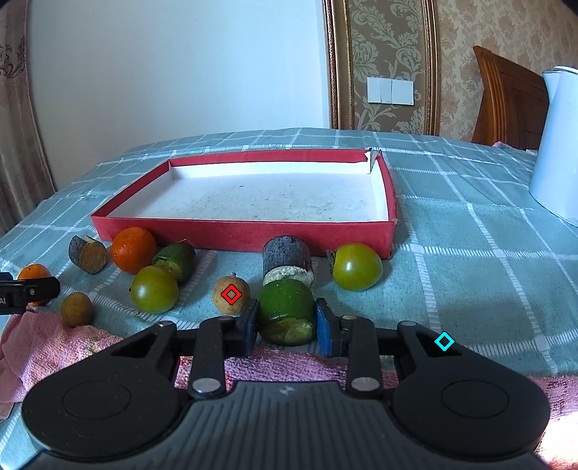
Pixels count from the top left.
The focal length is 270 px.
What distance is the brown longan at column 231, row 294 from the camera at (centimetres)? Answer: Maybe 16.2 centimeters.
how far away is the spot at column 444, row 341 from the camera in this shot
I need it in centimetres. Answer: About 7.1 centimeters from the camera.
